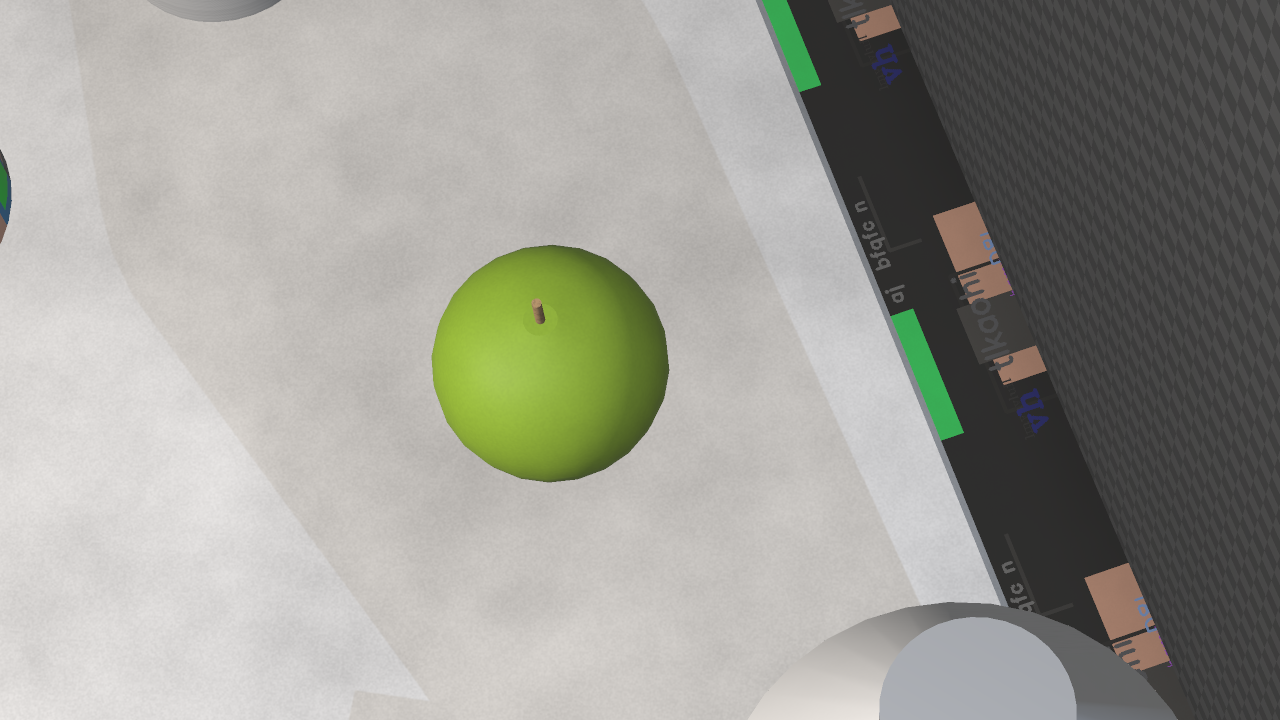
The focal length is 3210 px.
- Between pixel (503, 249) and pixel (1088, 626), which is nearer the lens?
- pixel (503, 249)
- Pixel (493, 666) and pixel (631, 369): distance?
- about 0.086 m
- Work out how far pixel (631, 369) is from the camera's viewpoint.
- about 0.803 m
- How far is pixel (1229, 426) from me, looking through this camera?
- about 1.320 m
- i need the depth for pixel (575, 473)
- about 0.815 m
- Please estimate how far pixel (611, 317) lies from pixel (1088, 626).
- about 0.848 m
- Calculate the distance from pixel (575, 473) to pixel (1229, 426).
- about 0.567 m
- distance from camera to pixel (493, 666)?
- about 0.824 m
